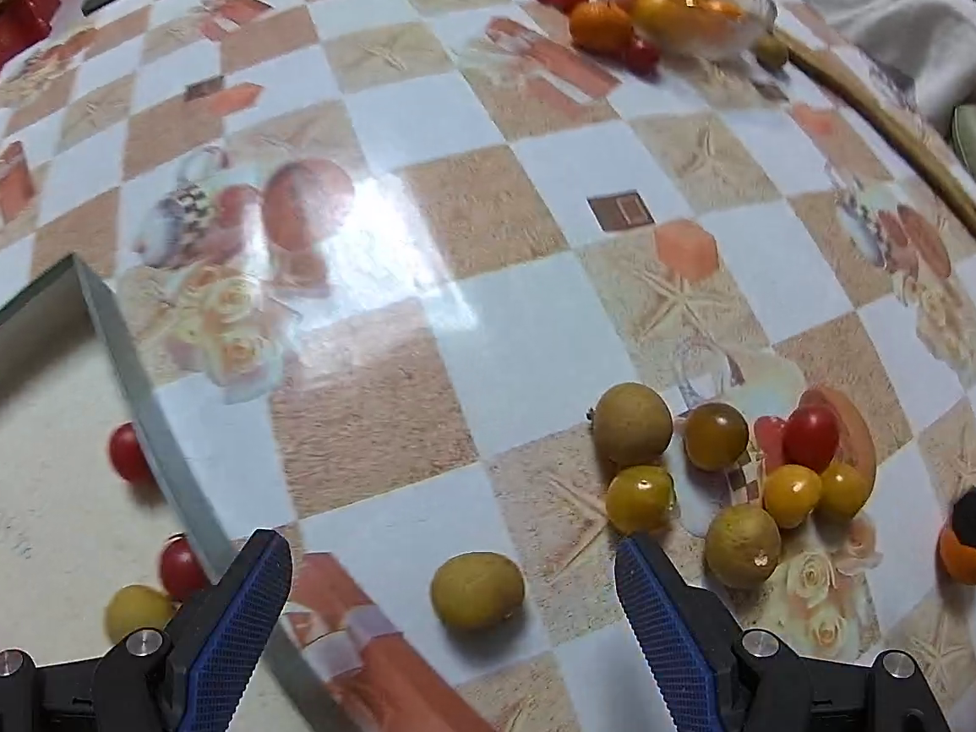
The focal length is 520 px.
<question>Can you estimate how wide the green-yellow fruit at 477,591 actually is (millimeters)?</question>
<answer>27 millimetres wide.</answer>
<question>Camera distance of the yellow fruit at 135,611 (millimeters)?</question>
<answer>Estimated at 127 millimetres.</answer>
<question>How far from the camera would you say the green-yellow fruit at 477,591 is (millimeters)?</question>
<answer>Depth: 136 millimetres.</answer>
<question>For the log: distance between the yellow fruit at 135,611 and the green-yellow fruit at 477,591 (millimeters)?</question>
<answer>It's about 103 millimetres.</answer>
